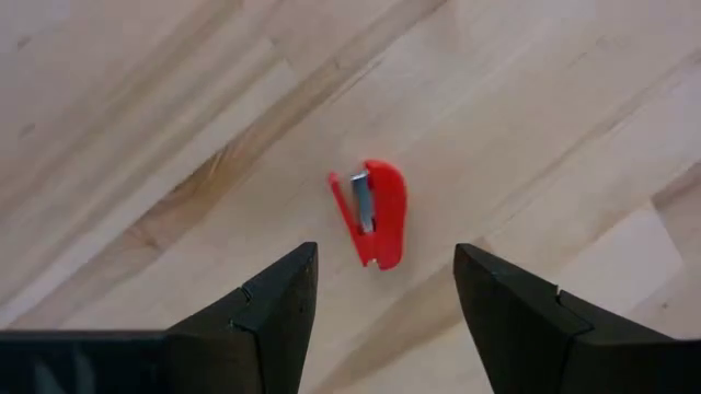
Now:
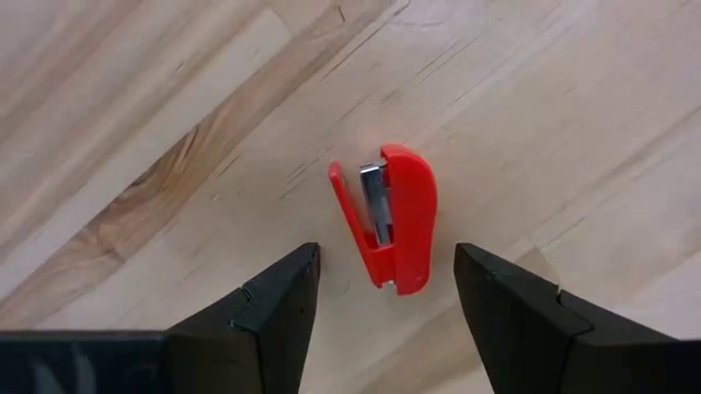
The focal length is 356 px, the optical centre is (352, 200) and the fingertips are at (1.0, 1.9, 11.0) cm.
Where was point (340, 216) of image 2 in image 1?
[336, 211]
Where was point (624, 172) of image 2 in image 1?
[547, 175]
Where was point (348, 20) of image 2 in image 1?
[342, 68]
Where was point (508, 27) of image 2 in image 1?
[461, 71]
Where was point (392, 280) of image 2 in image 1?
[375, 259]
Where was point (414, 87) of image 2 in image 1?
[392, 114]
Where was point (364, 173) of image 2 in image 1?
[354, 180]
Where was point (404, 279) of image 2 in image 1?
[384, 258]
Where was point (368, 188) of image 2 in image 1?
[357, 191]
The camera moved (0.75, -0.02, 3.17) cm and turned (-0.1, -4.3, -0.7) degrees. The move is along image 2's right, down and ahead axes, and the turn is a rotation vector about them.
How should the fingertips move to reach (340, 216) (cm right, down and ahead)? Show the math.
In image 1: (336, 211)
Lens distortion: small
With the camera's turn undone = (336, 211) rotated by (0.1, 4.3, 0.7) degrees = (363, 210)
Disparity in x = 363 - 340 = 23 px
Pixels from centre = 363 - 352 = 11 px
Depth = (focal length × move right - pixels from centre × move ahead) / disparity = (356 × 0.75 - 11 × 3.17) / 23 = (267 - 34.87) / 23 = 232.13 / 23 = 10.1 cm
Right of the camera = (x - centre x) × depth / focal length = (340 - 352) × 10.1 / 356 = -0.3 cm
Down from the camera = (y - centre y) × depth / focal length = (216 - 200) × 10.1 / 356 = 0.5 cm
From the fingertips = (right, down, depth) - fingertips = (-0.3, 0.5, 10.1) - (1.0, 1.9, 11.0) = (-1.3, -1.4, -0.9) cm
Between the fingers? maybe
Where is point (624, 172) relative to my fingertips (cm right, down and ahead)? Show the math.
In image 1: (547, 175)
Lens distortion: small
With the camera's turn undone = (547, 175) rotated by (0.1, 4.3, 0.7) degrees = (584, 176)
Disparity in x = 584 - 624 = -40 px
Pixels from centre = 584 - 352 = 232 px
Depth = (focal length × move right - pixels from centre × move ahead) / disparity = (356 × 0.75 - 232 × 3.17) / (-40) = (267 - 735.44) / (-40) = -468.44 / (-40) = 11.7 cm
Right of the camera ≈ 9.1 cm
Down from the camera ≈ -0.9 cm
From the fingertips = (right, down, depth) - fingertips = (9.1, -0.9, 11.7) - (1.0, 1.9, 11.0) = (8.1, -2.8, 0.7) cm
Between the fingers? no
